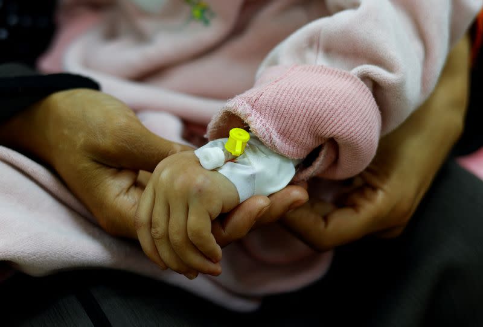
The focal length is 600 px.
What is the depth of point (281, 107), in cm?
32.0
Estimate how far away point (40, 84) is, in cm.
37.4
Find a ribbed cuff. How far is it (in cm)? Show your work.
Position in the image: (309, 118)
Endpoints: (228, 101), (379, 133)
Size in pixels = √((379 − 228)² + (133 − 101)²) = 154 px
Real size ≈ 8.4 cm
Distance from the camera = focal length × real size / size in pixels = 600 × 8.4 / 154 = 32.7 cm
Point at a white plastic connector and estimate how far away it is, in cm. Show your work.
Position in the image: (211, 157)
Endpoints: (197, 155), (224, 159)
Size in pixels = √((224 − 197)² + (159 − 155)²) = 27 px
Real size ≈ 1.4 cm
Distance from the camera = focal length × real size / size in pixels = 600 × 1.4 / 27 = 31.1 cm
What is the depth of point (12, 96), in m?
0.367
